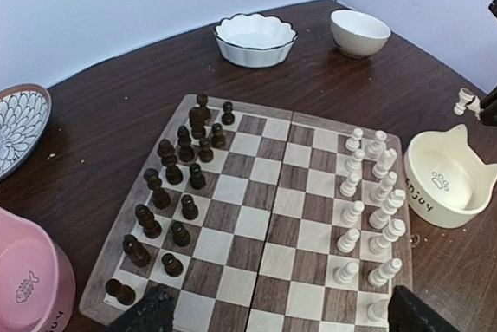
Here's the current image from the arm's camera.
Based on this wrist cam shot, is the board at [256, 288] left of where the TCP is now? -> Yep
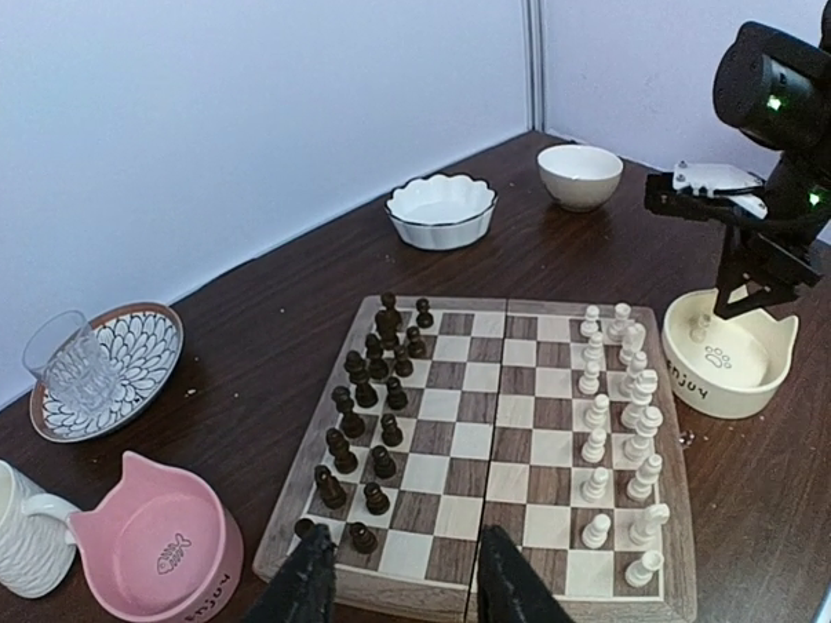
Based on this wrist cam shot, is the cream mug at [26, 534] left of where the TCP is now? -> Yep
